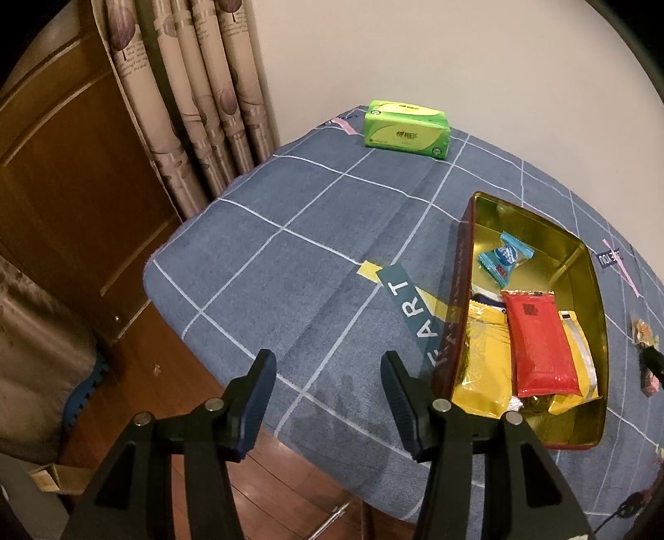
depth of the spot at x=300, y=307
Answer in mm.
222
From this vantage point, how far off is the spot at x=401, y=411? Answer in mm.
79
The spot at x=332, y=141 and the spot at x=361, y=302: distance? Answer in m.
0.308
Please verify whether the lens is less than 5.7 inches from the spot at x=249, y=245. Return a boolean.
False
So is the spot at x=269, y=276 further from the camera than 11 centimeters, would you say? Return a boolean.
True
